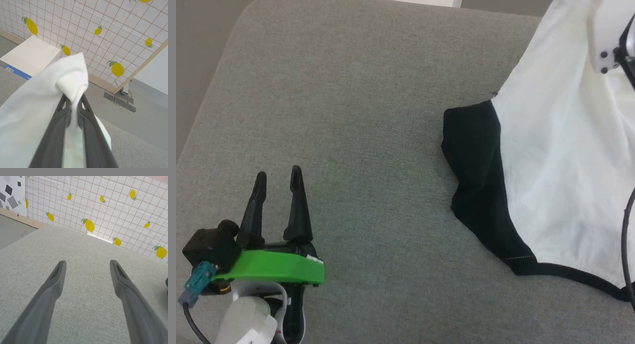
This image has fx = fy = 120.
[request] Quick one: the point at (152, 30) or the white box near (29, 54), which is farther out from the camera?
[reply] the white box near (29, 54)
[request] The point at (148, 120) is how far from the camera? Report lengths in inches.
[reply] 32.8 inches
[request] Please report the distance between the lens and the point at (18, 73). Report lengths in inches.
[reply] 20.8 inches
